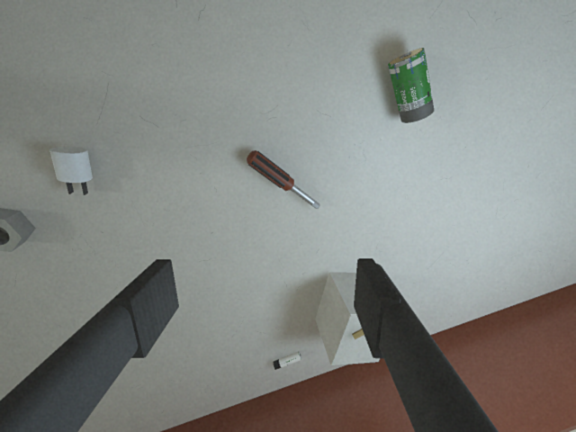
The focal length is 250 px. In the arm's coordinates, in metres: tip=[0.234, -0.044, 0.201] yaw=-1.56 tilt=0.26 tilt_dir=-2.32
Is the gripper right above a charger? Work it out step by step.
Charger: pixel (72, 166)
Where the gripper would land: (246, 154)
Error right in the image ≈ -0.159 m
Error up in the image ≈ 0.002 m
Image right, in the arm's axes = (cos(yaw), sin(yaw)) = (cos(-1.56), sin(-1.56)) = (0.011, -1.000)
Image up, in the arm's axes = (-sin(yaw), cos(yaw)) = (1.000, 0.011)
Move = error right · image right + error up · image up = -0.159 · (0.011, -1.000) + 0.002 · (1.000, 0.011) = (0.000, 0.159) m
Goal = tip + move = (0.234, -0.044) + (0.000, 0.159) = (0.234, 0.115) m
Distance to move = √(0.000² + 0.159²) = 0.159 m
Lined up (within 0.02 m)? 0.159 ≥ 0.02, so no
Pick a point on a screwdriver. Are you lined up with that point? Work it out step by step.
Screwdriver: pixel (277, 175)
Where the gripper would land: (246, 154)
Error right in the image ≈ 0.032 m
Error up in the image ≈ -0.021 m
Image right, in the arm's axes = (cos(yaw), sin(yaw)) = (cos(-1.56), sin(-1.56)) = (0.011, -1.000)
Image up, in the arm's axes = (-sin(yaw), cos(yaw)) = (1.000, 0.011)
Move = error right · image right + error up · image up = 0.032 · (0.011, -1.000) + (-0.021) · (1.000, 0.011) = (-0.021, -0.032) m
Goal = tip + move = (0.234, -0.044) + (-0.021, -0.032) = (0.213, -0.076) m
Distance to move = √((-0.021)² + (-0.032)²) = 0.038 m
Lined up (within 0.02 m)? 0.038 ≥ 0.02, so no
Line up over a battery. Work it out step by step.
Battery: pixel (411, 85)
Where the gripper would land: (246, 154)
Error right in the image ≈ 0.165 m
Error up in the image ≈ 0.064 m
Image right, in the arm's axes = (cos(yaw), sin(yaw)) = (cos(-1.56), sin(-1.56)) = (0.011, -1.000)
Image up, in the arm's axes = (-sin(yaw), cos(yaw)) = (1.000, 0.011)
Move = error right · image right + error up · image up = 0.165 · (0.011, -1.000) + 0.064 · (1.000, 0.011) = (0.066, -0.164) m
Goal = tip + move = (0.234, -0.044) + (0.066, -0.164) = (0.300, -0.208) m
Distance to move = √(0.066² + (-0.164)²) = 0.177 m
Already lined up (within 0.02 m)? 0.177 ≥ 0.02, so no
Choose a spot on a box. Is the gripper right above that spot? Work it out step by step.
Box: pixel (341, 322)
Where the gripper would land: (246, 154)
Error right in the image ≈ 0.104 m
Error up in the image ≈ -0.210 m
Image right, in the arm's axes = (cos(yaw), sin(yaw)) = (cos(-1.56), sin(-1.56)) = (0.011, -1.000)
Image up, in the arm's axes = (-sin(yaw), cos(yaw)) = (1.000, 0.011)
Move = error right · image right + error up · image up = 0.104 · (0.011, -1.000) + (-0.210) · (1.000, 0.011) = (-0.209, -0.106) m
Goal = tip + move = (0.234, -0.044) + (-0.209, -0.106) = (0.025, -0.150) m
Distance to move = √((-0.209)² + (-0.106)²) = 0.234 m
Lined up (within 0.02 m)? 0.234 ≥ 0.02, so no
